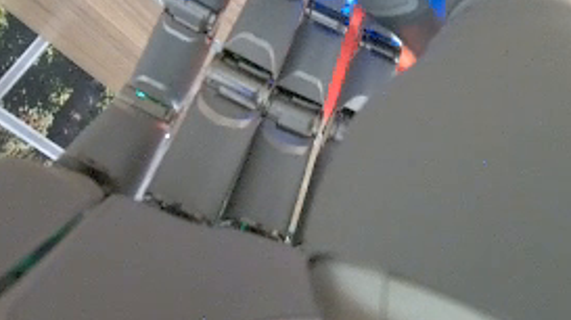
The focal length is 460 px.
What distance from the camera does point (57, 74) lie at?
0.487 meters

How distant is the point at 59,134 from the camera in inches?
19.12

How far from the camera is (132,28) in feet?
1.116

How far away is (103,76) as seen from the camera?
484 mm
